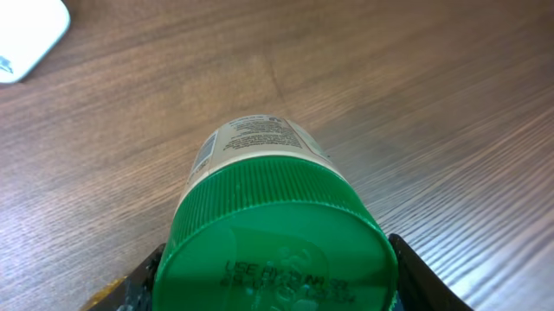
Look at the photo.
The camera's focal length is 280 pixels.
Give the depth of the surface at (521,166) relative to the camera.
I'd estimate 357 millimeters.
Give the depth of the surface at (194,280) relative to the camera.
I'd estimate 69 millimeters.
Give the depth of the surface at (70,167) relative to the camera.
I'd estimate 250 millimeters.
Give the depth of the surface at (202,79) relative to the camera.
I'd estimate 288 millimeters.
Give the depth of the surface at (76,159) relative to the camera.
I'd estimate 252 millimeters.
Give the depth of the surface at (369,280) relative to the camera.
I'd estimate 73 millimeters.
